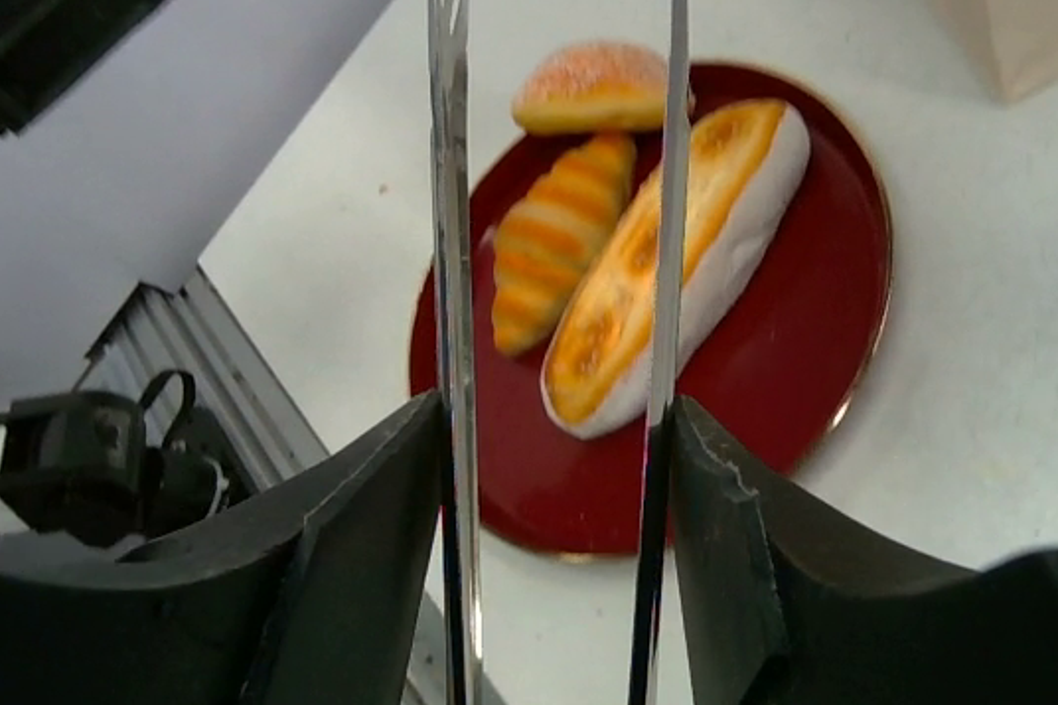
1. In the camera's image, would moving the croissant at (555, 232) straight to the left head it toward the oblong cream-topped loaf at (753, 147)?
no
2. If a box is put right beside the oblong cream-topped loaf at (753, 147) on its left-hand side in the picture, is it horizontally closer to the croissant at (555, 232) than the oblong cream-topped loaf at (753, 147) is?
yes
